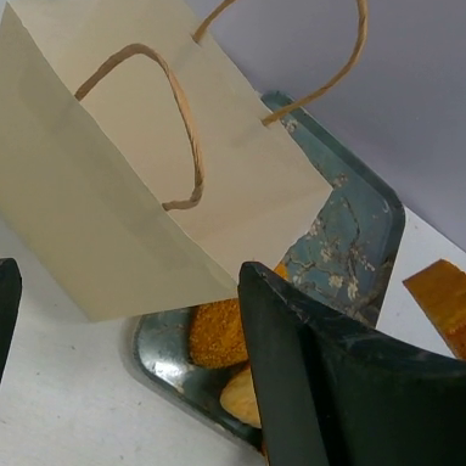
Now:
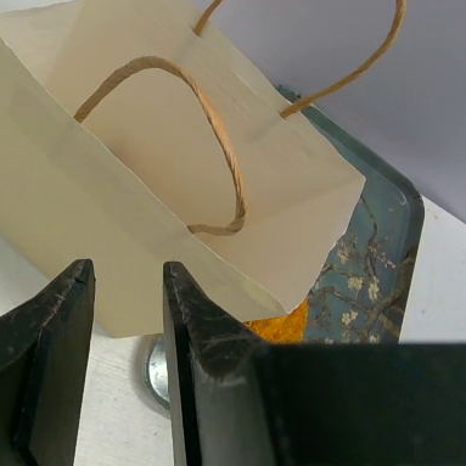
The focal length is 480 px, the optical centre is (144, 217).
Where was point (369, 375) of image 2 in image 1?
on the gripper
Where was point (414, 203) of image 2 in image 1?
[396, 212]
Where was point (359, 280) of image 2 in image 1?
[339, 279]
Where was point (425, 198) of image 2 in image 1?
[407, 209]
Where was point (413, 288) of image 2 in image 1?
[389, 292]
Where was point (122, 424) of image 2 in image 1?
[109, 391]
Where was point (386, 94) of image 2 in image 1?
[375, 106]
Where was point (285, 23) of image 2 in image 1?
[286, 33]
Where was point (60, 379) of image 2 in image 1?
on the gripper
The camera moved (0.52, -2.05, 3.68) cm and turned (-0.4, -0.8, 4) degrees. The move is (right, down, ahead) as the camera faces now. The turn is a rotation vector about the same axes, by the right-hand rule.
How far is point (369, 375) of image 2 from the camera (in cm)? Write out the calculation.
In image 1: it moves with the camera, so can't triangulate
Depth ≈ 3.2 cm
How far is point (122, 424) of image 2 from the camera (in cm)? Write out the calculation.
In image 1: (109, 391)
Lens distortion: small
Without the rotation = (109, 391) rotated by (0.4, 0.8, -4) degrees = (128, 389)
Parallax in y = 389 - 424 = -35 px
Pixels from centre = 389 - 217 = 172 px
Depth = (focal length · move down - pixels from centre · move ahead) / parallax = (480 · (-2.05) - 172 · 3.68) / (-35) = (-984 - 632.96) / (-35) = -1616.96 / (-35) = 46.2 cm
